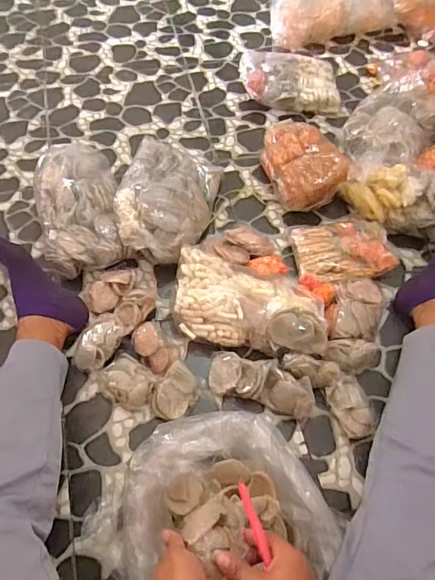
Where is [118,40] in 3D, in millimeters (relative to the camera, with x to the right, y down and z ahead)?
(-295, -742, 1326)

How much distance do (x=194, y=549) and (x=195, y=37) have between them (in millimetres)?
1355

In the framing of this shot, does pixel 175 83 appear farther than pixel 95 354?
Yes

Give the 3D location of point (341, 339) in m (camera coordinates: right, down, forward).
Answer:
(0.228, 0.090, 0.833)

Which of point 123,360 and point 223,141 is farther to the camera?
point 223,141

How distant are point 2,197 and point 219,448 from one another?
0.751 meters

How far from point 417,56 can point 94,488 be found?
4.284ft

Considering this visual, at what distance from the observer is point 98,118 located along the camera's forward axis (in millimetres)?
1157

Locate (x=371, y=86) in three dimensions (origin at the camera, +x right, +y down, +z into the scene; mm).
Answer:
(425, -563, 1244)

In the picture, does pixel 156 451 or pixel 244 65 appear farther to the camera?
pixel 244 65

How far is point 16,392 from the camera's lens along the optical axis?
671 millimetres

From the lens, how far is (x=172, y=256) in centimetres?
87.1

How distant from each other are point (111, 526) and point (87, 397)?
0.215 m

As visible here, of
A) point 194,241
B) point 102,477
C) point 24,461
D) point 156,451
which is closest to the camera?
point 24,461

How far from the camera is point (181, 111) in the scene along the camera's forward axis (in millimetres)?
1193

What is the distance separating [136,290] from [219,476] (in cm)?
37.0

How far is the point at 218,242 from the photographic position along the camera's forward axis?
94.6cm

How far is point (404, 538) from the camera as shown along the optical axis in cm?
53.7

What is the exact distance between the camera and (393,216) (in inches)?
38.29

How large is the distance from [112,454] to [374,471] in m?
0.419

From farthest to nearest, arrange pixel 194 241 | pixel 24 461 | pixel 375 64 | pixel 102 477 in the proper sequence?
pixel 375 64 > pixel 194 241 > pixel 102 477 > pixel 24 461

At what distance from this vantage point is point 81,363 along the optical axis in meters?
0.803

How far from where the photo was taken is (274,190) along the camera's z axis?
3.448 feet
